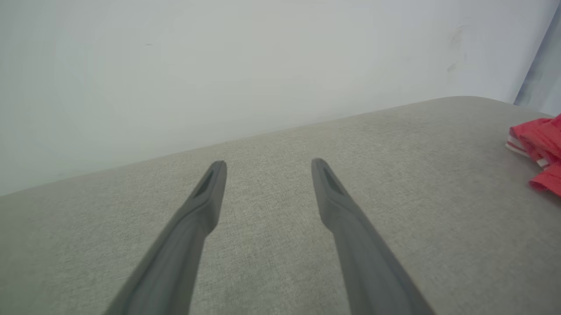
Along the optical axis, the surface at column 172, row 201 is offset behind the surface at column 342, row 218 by 16.4 centimetres.
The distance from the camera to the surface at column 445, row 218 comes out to 19.2 centimetres.
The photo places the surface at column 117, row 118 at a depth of 44.0 centimetres.
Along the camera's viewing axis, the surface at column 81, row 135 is 43.3 centimetres out.
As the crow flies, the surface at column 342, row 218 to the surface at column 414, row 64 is 71.3 centimetres.
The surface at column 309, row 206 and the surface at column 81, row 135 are 50.5 centimetres apart.
